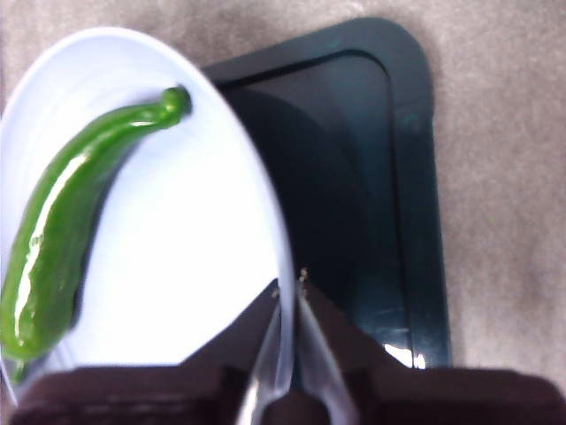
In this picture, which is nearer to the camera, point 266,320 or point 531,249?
point 266,320

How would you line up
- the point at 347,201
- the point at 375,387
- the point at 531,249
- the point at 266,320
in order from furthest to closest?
the point at 347,201
the point at 531,249
the point at 266,320
the point at 375,387

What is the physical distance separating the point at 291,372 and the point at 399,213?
62 mm

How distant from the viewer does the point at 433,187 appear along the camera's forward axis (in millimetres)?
130

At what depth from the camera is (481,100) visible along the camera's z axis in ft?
0.420

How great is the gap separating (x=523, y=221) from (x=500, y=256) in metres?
0.013

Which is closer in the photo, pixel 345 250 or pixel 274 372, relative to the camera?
pixel 274 372

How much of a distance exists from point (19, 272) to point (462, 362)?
0.611 ft

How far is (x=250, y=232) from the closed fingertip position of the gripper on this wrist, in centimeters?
2.7

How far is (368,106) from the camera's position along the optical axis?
0.142 metres

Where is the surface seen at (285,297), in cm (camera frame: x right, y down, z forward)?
(-0.1, 2.4, 11.3)

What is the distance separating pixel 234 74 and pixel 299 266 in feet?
0.274

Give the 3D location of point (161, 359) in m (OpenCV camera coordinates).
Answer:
(-0.058, 0.067, 0.182)

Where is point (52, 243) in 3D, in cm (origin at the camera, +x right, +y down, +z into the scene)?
(-10.6, 1.4, 17.9)

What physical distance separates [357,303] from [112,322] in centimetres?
12.2

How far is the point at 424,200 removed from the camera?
13.1cm

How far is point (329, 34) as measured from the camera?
145 millimetres

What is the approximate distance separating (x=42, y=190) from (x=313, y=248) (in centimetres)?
11.8

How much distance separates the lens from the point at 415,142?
0.132 meters

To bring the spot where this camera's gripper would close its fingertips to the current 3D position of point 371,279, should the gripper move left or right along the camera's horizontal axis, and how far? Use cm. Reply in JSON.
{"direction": "right", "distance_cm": 2.9}

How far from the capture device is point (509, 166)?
125mm

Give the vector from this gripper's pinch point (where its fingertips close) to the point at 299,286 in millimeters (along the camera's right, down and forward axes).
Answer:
(3, -3, -12)

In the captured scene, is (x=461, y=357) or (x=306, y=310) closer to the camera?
(x=306, y=310)

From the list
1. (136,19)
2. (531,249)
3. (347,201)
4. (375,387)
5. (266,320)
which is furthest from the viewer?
(136,19)

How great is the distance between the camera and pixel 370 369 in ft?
0.199

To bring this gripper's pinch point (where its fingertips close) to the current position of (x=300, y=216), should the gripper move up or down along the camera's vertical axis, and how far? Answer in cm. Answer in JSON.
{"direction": "up", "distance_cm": 2.4}

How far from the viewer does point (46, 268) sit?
182 millimetres
